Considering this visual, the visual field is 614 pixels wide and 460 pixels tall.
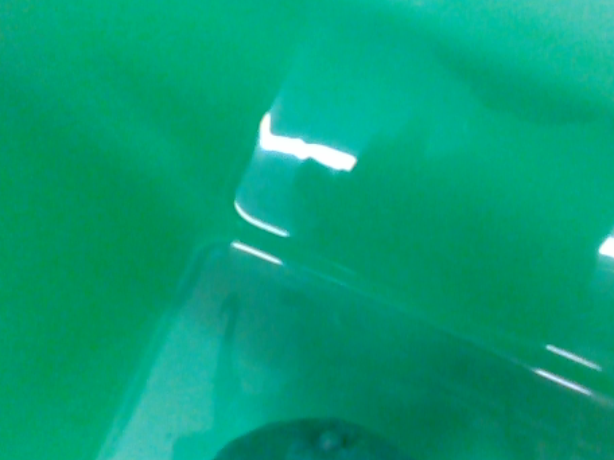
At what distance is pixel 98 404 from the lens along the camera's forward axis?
0.197m

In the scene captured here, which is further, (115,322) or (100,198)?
(115,322)

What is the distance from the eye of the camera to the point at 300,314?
0.206 m

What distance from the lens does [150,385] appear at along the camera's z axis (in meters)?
0.206

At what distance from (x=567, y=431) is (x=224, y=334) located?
88 mm

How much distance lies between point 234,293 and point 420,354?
1.93 inches

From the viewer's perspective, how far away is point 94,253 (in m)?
0.169

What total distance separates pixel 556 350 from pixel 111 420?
4.38 inches

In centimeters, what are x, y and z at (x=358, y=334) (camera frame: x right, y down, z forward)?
(1.3, 2.6, 20.5)

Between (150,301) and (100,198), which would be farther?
(150,301)

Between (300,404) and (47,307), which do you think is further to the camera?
(300,404)

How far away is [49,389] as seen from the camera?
6.88 inches

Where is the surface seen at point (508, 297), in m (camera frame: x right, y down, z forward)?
(0.048, 0.016, 0.194)

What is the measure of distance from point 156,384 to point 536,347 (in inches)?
3.73

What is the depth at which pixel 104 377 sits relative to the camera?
195 millimetres

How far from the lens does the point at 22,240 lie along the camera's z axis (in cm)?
14.4

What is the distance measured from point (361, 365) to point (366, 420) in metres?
0.014

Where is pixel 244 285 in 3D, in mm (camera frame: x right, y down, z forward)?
(-16, 14, 208)

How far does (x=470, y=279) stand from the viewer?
7.55 inches

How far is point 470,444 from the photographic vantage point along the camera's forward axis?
20.0 cm

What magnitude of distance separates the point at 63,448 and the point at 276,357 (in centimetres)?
5.4
